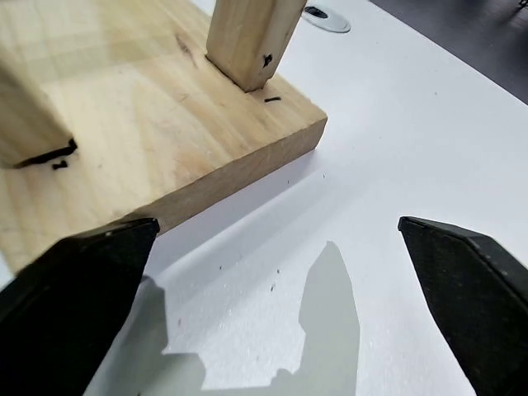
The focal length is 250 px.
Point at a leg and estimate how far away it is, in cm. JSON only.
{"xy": [247, 32], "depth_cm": 11.8}
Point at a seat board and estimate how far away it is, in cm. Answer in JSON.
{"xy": [124, 100], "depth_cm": 11.0}
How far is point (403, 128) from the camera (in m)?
0.195
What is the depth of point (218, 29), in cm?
12.8
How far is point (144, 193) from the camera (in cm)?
9.1
